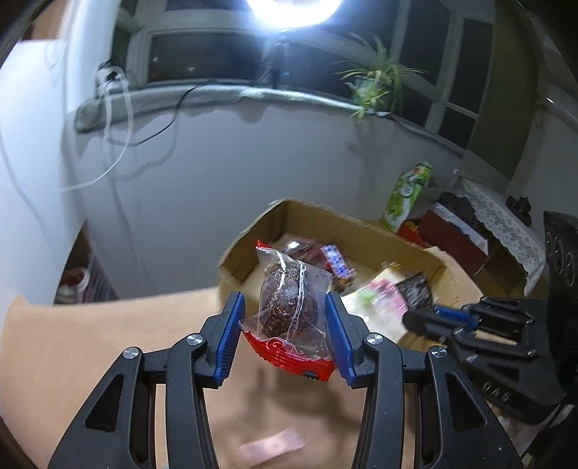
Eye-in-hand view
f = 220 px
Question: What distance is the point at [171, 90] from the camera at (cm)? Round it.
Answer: 37 cm

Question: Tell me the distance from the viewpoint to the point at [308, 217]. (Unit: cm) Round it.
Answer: 31 cm

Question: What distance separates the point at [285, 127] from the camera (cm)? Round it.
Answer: 53 cm

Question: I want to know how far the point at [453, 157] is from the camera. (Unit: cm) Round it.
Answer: 82 cm

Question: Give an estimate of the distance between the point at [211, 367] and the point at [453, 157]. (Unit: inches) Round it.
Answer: 49 in

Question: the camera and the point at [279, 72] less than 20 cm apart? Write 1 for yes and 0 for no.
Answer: 0

